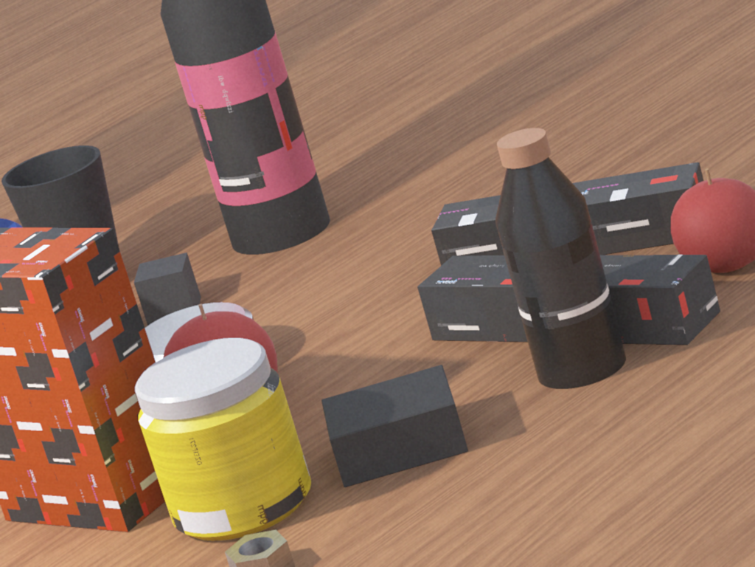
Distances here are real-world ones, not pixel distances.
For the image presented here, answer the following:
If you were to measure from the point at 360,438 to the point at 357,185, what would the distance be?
1.710ft

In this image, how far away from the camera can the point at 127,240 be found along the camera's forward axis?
215.7 centimetres

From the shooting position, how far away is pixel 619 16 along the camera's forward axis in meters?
2.345

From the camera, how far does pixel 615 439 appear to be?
1.611 meters

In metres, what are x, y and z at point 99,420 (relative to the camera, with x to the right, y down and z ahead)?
(-0.164, 0.081, 1.650)

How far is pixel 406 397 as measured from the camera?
166.1cm

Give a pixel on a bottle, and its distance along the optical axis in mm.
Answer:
(555, 267), 1660 mm

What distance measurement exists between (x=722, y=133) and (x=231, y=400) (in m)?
0.572

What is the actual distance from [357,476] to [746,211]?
0.313m

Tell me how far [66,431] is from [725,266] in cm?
43.1

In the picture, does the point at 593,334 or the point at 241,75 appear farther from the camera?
the point at 241,75

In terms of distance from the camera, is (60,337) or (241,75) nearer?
(60,337)

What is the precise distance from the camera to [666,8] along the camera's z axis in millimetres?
2331

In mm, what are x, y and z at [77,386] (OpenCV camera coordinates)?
(-176, 60, 1636)

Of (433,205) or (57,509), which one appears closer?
(57,509)

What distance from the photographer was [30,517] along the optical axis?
5.635ft

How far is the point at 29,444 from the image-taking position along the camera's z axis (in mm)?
1686

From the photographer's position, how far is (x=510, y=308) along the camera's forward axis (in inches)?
69.54
